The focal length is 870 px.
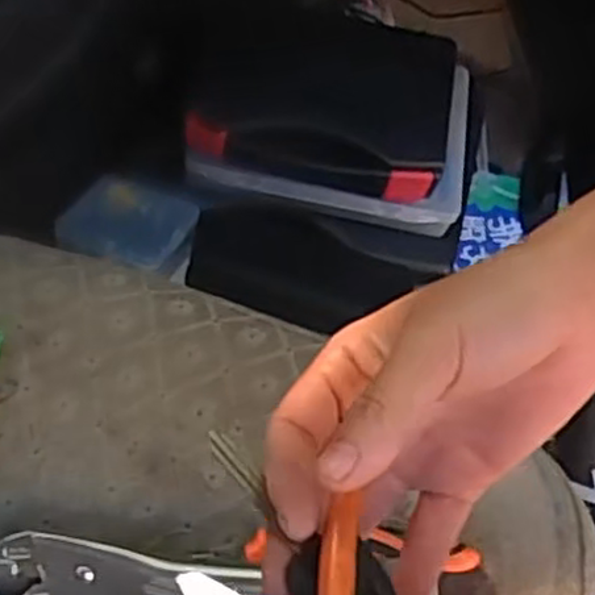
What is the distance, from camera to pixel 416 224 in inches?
31.48

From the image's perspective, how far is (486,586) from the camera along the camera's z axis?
0.421 meters

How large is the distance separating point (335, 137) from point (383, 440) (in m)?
0.527

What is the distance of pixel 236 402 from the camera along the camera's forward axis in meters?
0.465

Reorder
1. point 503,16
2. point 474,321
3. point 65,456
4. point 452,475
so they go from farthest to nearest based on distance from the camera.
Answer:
1. point 503,16
2. point 65,456
3. point 452,475
4. point 474,321

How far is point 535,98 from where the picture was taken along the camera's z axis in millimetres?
922

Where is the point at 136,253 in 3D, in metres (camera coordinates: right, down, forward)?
(-0.135, -0.037, 0.719)

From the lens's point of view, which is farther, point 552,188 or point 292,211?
point 552,188

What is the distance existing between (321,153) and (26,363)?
0.373m

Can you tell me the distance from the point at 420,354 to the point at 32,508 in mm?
257

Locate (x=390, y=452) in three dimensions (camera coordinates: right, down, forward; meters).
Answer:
(0.026, 0.045, 0.255)

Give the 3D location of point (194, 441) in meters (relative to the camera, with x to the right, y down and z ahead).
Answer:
(-0.054, 0.076, 0.452)

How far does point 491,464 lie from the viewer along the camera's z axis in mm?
305

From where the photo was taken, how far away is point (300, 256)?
800 millimetres

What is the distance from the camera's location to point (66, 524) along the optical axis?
43.4 cm

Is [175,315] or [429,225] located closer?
[175,315]

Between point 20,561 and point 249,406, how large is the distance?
0.462 feet

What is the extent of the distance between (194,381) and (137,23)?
0.534m

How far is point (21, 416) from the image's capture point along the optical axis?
17.55 inches

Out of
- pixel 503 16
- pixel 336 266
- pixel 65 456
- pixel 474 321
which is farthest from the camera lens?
pixel 503 16

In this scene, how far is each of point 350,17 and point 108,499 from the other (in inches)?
26.91

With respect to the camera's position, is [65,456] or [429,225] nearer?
[65,456]

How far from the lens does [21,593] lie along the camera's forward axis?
1.369 feet
